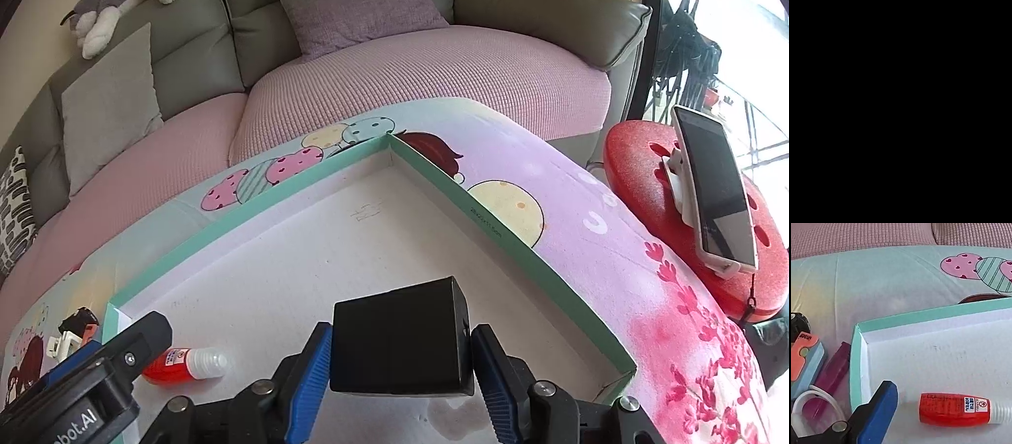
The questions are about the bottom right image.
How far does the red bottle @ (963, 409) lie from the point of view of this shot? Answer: In camera coordinates, the red bottle @ (963, 409) has a depth of 137 mm.
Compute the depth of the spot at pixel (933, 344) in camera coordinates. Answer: The spot at pixel (933, 344) lies at roughly 196 mm from the camera.
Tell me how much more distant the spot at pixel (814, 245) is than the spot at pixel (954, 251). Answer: The front-to-back separation from the spot at pixel (954, 251) back to the spot at pixel (814, 245) is 79 mm.
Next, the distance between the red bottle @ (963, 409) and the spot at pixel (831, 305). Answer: The segment joining the red bottle @ (963, 409) and the spot at pixel (831, 305) has a length of 189 mm.
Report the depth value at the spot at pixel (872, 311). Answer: Looking through the camera, the spot at pixel (872, 311) is about 233 mm away.
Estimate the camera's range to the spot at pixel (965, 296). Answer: The spot at pixel (965, 296) lies at roughly 232 mm from the camera.
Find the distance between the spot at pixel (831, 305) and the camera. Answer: In camera coordinates, the spot at pixel (831, 305) has a depth of 246 mm.
